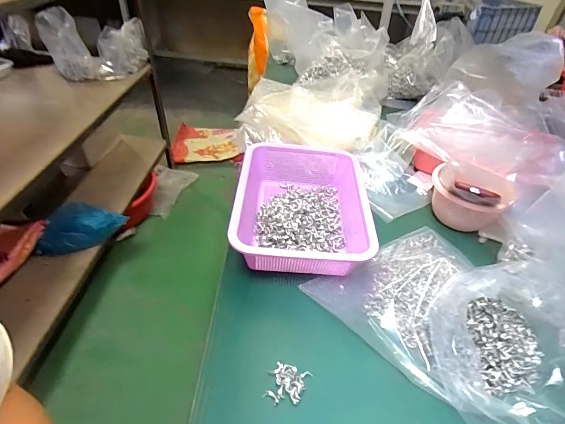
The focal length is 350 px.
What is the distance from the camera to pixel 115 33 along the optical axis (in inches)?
55.30

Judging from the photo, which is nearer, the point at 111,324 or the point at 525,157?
the point at 525,157

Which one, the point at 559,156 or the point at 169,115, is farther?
the point at 169,115

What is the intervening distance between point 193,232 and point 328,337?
123.8 centimetres

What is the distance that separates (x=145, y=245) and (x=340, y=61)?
1.095 metres

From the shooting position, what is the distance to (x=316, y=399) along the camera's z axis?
0.421 m

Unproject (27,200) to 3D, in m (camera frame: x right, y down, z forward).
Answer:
(-0.903, -0.041, 1.301)

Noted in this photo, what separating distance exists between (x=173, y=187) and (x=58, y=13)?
83.8cm

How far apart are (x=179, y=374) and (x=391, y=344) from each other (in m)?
0.966

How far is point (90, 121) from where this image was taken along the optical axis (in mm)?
1074

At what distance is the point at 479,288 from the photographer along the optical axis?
0.390m

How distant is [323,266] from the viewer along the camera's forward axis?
0.565m

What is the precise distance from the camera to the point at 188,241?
1.593 meters

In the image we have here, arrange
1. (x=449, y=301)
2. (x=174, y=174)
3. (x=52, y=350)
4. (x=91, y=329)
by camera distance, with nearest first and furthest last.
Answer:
1. (x=449, y=301)
2. (x=52, y=350)
3. (x=91, y=329)
4. (x=174, y=174)

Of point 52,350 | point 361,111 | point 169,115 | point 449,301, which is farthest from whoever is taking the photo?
point 169,115

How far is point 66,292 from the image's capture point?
1.144 metres

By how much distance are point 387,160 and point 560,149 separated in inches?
14.16

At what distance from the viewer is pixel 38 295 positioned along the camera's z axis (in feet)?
3.693

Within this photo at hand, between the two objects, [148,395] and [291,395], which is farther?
[148,395]

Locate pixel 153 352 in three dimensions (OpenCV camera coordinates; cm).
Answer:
(-44.9, 49.6, 126.0)

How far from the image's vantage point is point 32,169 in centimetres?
100.3

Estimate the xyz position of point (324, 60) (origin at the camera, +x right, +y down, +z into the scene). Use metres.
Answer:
(0.140, -0.500, 1.148)

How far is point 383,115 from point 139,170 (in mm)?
1046
